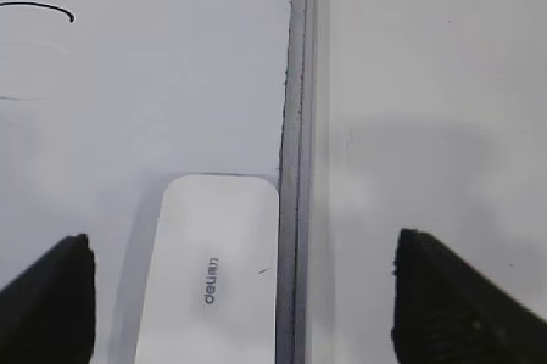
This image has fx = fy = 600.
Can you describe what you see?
I see a white rounded block marked 'deli' beside a grey strip on a pale, smooth surface, with a few dark marker strokes in one corner and my two gripper fingers at the edges.
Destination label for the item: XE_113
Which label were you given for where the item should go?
XE_113
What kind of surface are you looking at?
I am looking at a smooth, pale surface that looks like a whiteboard, with a grey strip running along it.
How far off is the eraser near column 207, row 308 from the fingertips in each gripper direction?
Left by 1.4 cm, down by 10.6 cm and forward by 11.8 cm
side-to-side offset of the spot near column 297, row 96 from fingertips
Right by 4.1 cm
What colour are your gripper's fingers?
My gripper's fingers are black.
